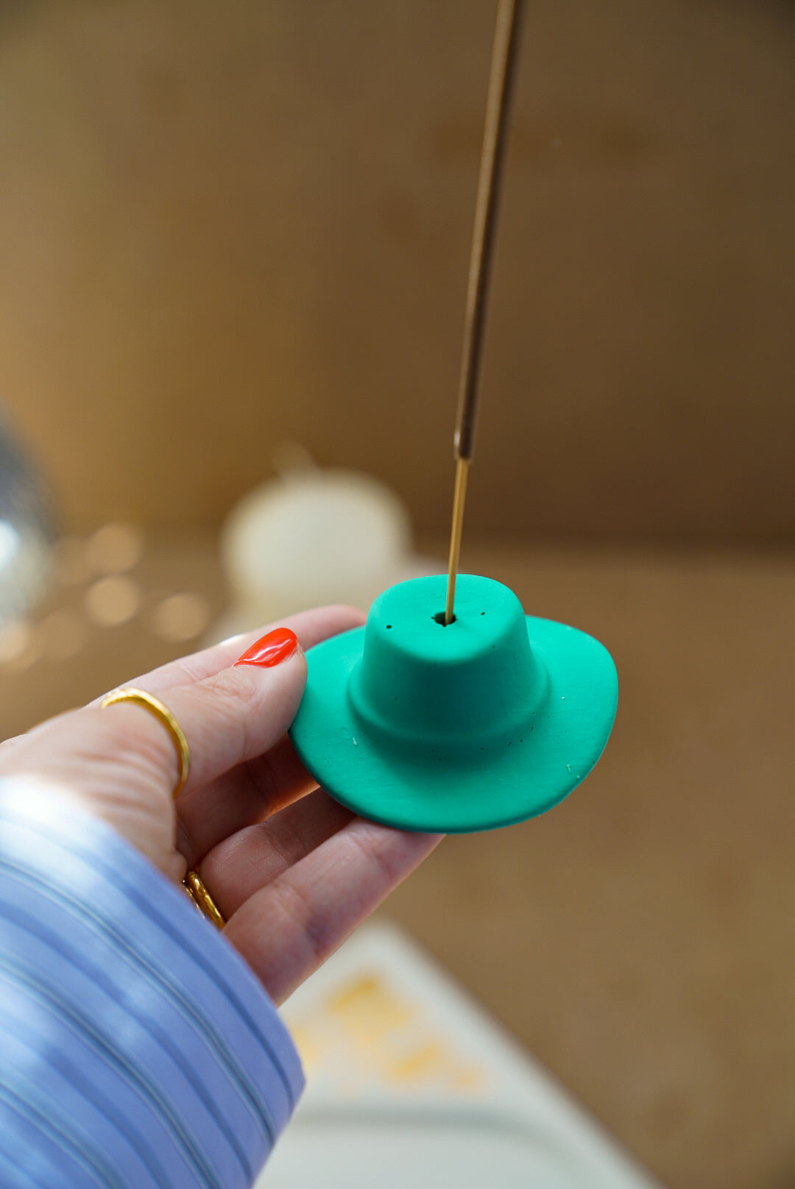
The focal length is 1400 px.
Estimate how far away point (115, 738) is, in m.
0.299
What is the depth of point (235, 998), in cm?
29.2
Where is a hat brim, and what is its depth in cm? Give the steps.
Pixel: (472, 766)
Opposite edges: (301, 761), (611, 725)
Apparent size = √((611 − 301)² + (761 − 725)²) = 312 px
Real size ≈ 7.2 cm
Distance from the camera = focal length × real size / apparent size = 1400 × 7.2 / 312 = 32.3 cm
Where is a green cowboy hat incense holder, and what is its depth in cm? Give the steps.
Pixel: (453, 710)
Opposite edges: (294, 722), (615, 696)
Apparent size = √((615 − 294)² + (722 − 696)²) = 322 px
Real size ≈ 7.4 cm
Distance from the camera = focal length × real size / apparent size = 1400 × 7.4 / 322 = 32.2 cm
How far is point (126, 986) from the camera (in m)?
0.285
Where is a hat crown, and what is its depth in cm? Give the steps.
Pixel: (447, 662)
Opposite edges: (353, 669), (536, 660)
Apparent size = √((536 − 353)² + (669 − 660)²) = 183 px
Real size ≈ 4.2 cm
Distance from the camera = focal length × real size / apparent size = 1400 × 4.2 / 183 = 32.1 cm
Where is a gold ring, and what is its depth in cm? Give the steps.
Pixel: (163, 719)
Opposite edges: (126, 687), (189, 769)
Apparent size = √((189 − 126)² + (769 − 687)²) = 103 px
Real size ≈ 2.3 cm
Distance from the camera = focal length × real size / apparent size = 1400 × 2.3 / 103 = 31.3 cm
